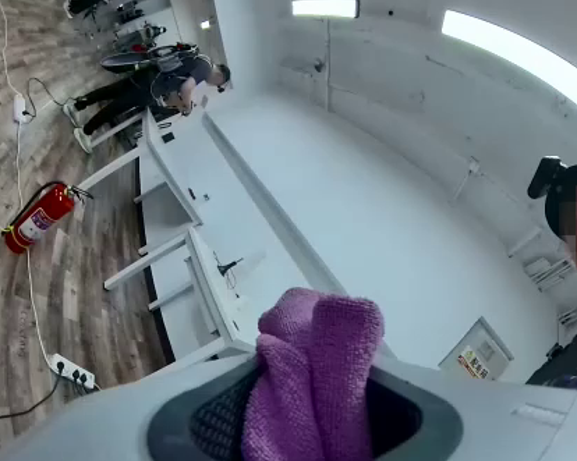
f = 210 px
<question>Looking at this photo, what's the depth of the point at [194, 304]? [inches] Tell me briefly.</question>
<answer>From where the picture was taken, the point at [194, 304] is about 61.9in away.</answer>
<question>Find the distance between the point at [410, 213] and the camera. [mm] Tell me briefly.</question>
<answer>From where the picture was taken, the point at [410, 213] is about 1718mm away.</answer>
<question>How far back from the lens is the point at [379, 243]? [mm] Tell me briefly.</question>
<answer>The estimated depth of the point at [379, 243] from the camera is 1583mm.</answer>
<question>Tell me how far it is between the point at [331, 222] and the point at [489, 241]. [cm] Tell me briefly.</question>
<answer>The distance separating the point at [331, 222] and the point at [489, 241] is roughly 149.8cm.</answer>
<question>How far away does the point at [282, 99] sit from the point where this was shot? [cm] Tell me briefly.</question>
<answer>The point at [282, 99] sits 329.3cm from the camera.</answer>
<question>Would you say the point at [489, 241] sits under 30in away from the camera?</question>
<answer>nope</answer>
